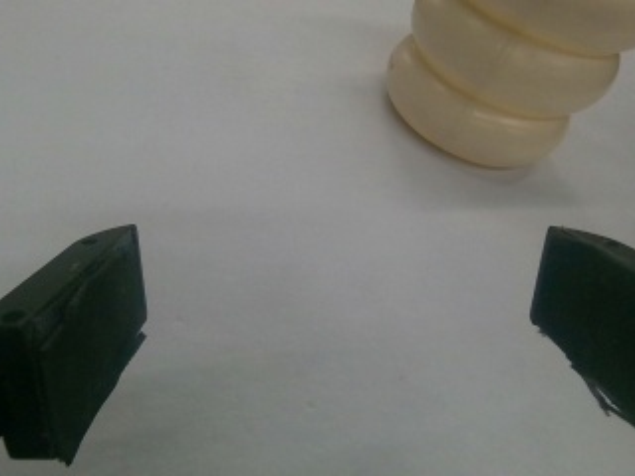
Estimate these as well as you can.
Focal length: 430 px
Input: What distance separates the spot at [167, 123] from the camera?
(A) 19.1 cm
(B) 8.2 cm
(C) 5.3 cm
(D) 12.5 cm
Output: (A) 19.1 cm
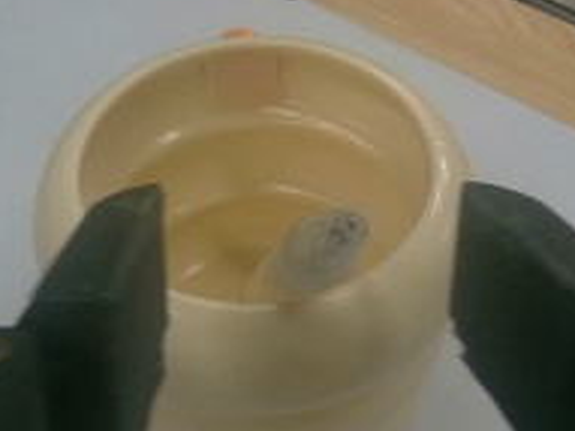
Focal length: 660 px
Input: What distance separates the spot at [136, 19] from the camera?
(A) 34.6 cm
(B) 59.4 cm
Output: (A) 34.6 cm
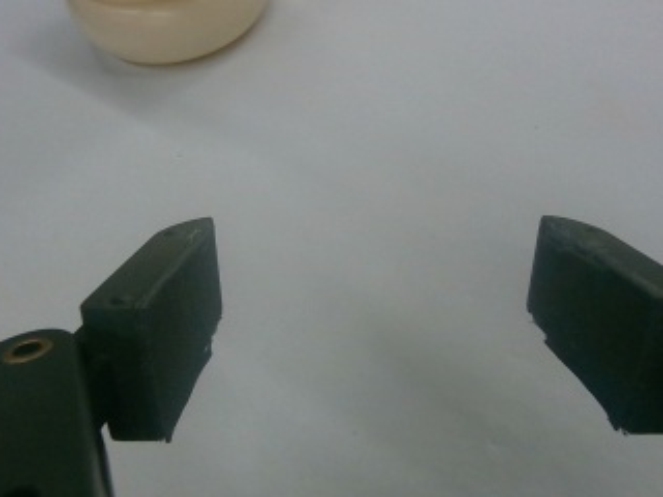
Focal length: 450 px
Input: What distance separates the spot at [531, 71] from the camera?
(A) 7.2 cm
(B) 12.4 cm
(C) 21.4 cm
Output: (C) 21.4 cm
